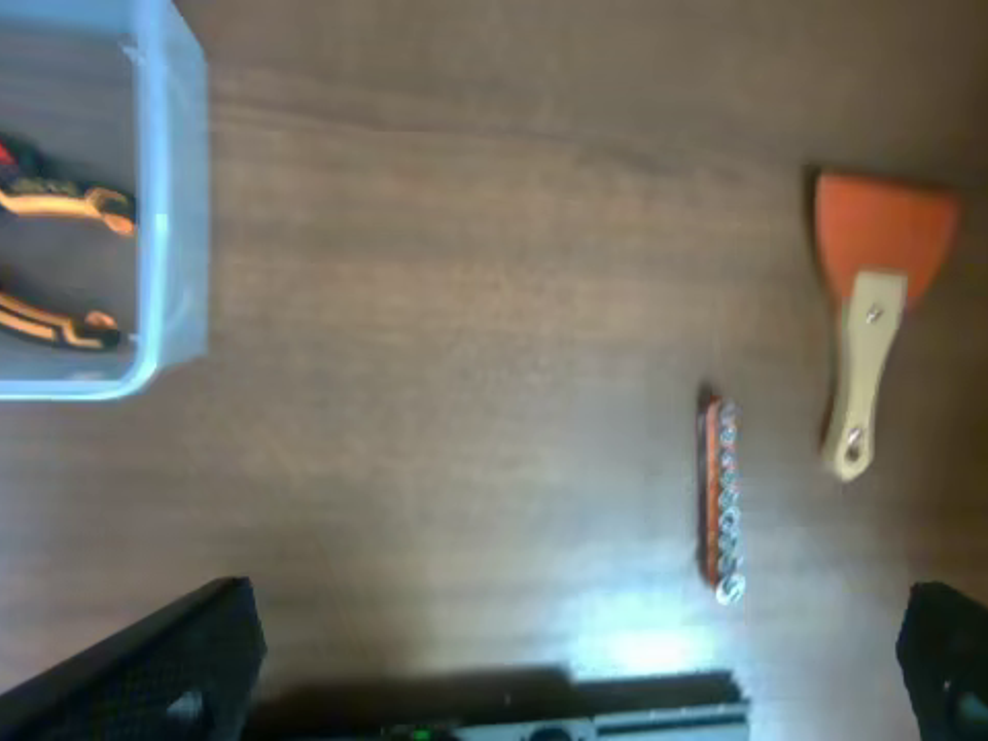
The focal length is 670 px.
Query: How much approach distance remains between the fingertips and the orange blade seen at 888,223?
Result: That'd be 34.1 centimetres.
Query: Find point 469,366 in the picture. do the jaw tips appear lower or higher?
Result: In the picture, the jaw tips appear lower than point 469,366.
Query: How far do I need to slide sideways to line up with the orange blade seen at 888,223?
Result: It's 19.3 centimetres right.
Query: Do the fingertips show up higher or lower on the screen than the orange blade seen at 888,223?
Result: The fingertips are lower in the photo.
